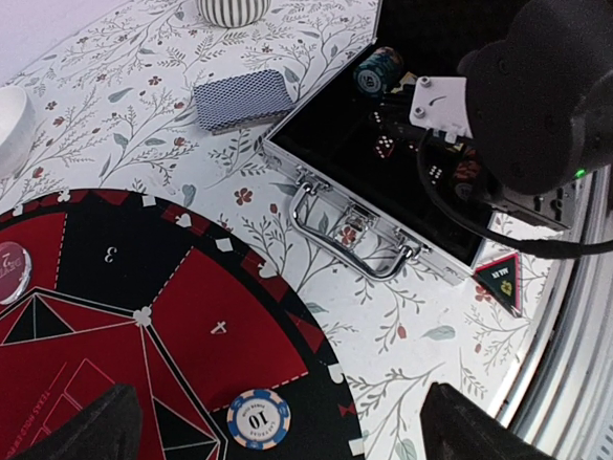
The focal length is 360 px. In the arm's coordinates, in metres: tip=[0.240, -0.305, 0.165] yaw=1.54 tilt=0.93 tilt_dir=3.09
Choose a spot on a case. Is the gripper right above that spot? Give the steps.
Case: at (433, 21)
Where the gripper would land: (276, 402)
Error right in the image: about 0.158 m
Error up in the image: about 0.330 m
Image right, in the arm's axes = (cos(yaw), sin(yaw)) = (cos(1.54), sin(1.54)) = (0.031, 1.000)
Image up, in the arm's axes = (-sin(yaw), cos(yaw)) = (-1.000, 0.031)
Move = error right * image right + error up * image up = 0.158 * (0.031, 1.000) + 0.330 * (-1.000, 0.031) = (-0.325, 0.168) m
Goal = tip + move = (0.240, -0.305) + (-0.325, 0.168) = (-0.085, -0.137) m
Distance to move = sqrt((-0.325)^2 + 0.168^2) = 0.366 m
Lined up (within 0.02 m)? 0.366 >= 0.02, so no
